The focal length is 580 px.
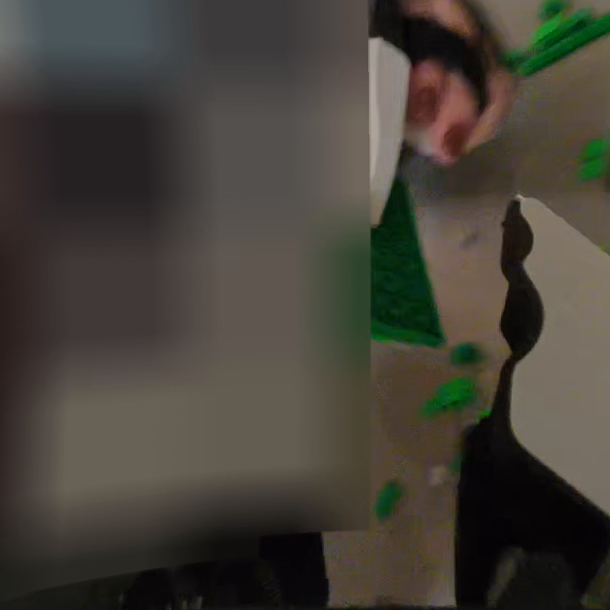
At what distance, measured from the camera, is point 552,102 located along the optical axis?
27.1 centimetres

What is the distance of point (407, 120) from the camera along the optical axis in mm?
183

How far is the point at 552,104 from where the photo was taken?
271 mm

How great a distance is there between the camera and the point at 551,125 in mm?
268

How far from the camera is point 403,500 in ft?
0.91

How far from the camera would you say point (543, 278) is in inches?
3.76

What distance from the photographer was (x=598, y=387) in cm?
7.6

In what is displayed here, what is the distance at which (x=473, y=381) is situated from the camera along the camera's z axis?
262 mm
